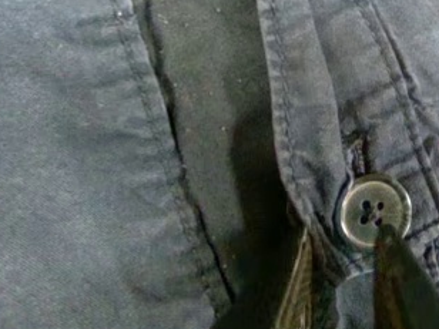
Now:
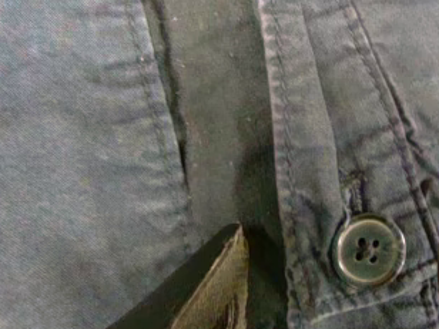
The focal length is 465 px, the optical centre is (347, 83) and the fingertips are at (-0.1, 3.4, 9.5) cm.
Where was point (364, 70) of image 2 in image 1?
[363, 23]
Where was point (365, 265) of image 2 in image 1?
[370, 228]
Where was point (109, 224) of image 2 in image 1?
[94, 199]
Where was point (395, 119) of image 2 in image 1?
[396, 75]
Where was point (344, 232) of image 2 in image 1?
[347, 195]
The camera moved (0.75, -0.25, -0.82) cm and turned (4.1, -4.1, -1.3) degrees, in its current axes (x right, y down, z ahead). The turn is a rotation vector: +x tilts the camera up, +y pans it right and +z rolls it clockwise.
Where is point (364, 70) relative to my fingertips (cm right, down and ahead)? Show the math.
Same point in image 1: (363, 23)
Lens distortion: small
Corrected for the turn = (363, 23) rotated by (-4.1, 4.1, 1.3) degrees = (397, 57)
Shift in x = 397 − 364 = 33 px
Pixels from centre = 397 − 347 = 50 px
Depth = (focal length × move right − pixels from centre × move ahead) ÷ shift = (465 × 0.75 − 50 × (-0.82)) ÷ 33 = (348.75 − (-41)) ÷ 33 = 389.75 ÷ 33 = 11.8 cm
Right of the camera = (x − centre x) × depth ÷ focal length = (364 − 347) × 11.8 ÷ 465 = 0.4 cm
Down from the camera = (y − centre y) × depth ÷ focal length = (70 − 83) × 11.8 ÷ 465 = -0.3 cm
From the fingertips = (right, down, depth) − fingertips = (0.4, -0.3, 11.8) − (-0.1, 3.4, 9.5) = (0.5, -3.7, 2.3) cm
Between the fingers? no
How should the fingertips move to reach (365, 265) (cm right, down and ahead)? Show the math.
Same point in image 1: (370, 228)
Lens distortion: small
Corrected for the turn = (370, 228) rotated by (-4.1, 4.1, 1.3) degrees = (401, 267)
Shift in x = 401 − 365 = 36 px
Pixels from centre = 401 − 347 = 54 px
Depth = (focal length × move right − pixels from centre × move ahead) ÷ shift = (465 × 0.75 − 54 × (-0.82)) ÷ 36 = (348.75 − (-44.28)) ÷ 36 = 393.03 ÷ 36 = 10.9 cm
Right of the camera = (x − centre x) × depth ÷ focal length = (365 − 347) × 10.9 ÷ 465 = 0.4 cm
Down from the camera = (y − centre y) × depth ÷ focal length = (265 − 83) × 10.9 ÷ 465 = 4.3 cm
From the fingertips = (right, down, depth) − fingertips = (0.4, 4.3, 10.9) − (-0.1, 3.4, 9.5) = (0.5, 0.9, 1.4) cm
Between the fingers? maybe
